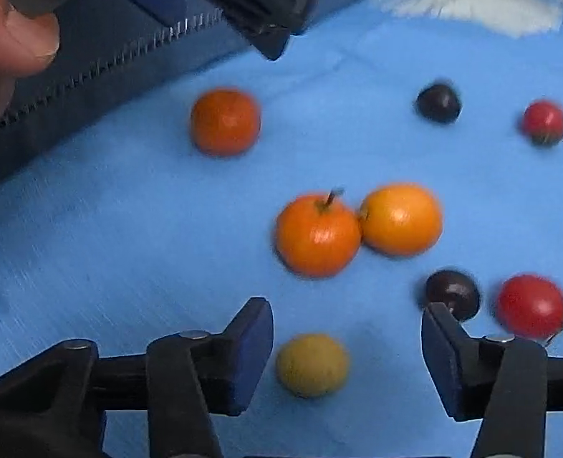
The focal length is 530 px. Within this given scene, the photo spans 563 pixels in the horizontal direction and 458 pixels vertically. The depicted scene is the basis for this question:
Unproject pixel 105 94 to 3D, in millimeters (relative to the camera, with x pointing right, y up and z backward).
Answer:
(-107, 78, -302)

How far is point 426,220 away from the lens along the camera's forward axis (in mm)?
243

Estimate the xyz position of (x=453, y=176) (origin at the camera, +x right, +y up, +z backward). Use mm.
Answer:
(101, 30, -302)

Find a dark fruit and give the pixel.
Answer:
(454, 291)

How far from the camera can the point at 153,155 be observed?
29.3 cm

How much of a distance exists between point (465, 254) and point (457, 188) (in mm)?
49

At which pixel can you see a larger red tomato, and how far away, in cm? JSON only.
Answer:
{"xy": [533, 305], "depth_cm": 22.1}

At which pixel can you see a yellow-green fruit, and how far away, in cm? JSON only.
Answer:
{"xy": [312, 364], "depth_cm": 19.9}

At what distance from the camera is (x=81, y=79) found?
281mm

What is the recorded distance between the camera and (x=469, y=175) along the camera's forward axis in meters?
0.303

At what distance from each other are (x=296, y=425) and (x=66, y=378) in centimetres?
13.5

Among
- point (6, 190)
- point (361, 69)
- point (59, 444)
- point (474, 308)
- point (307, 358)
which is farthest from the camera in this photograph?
point (361, 69)

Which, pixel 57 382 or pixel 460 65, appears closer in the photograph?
pixel 57 382

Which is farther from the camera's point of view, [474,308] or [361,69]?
[361,69]

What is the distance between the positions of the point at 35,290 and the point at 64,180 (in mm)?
69

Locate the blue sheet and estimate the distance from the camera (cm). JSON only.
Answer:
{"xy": [67, 251], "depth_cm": 24.3}

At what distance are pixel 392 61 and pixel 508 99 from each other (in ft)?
0.297

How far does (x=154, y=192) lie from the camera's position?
275 mm

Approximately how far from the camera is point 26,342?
0.211 meters

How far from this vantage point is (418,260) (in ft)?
0.849

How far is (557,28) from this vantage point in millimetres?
454
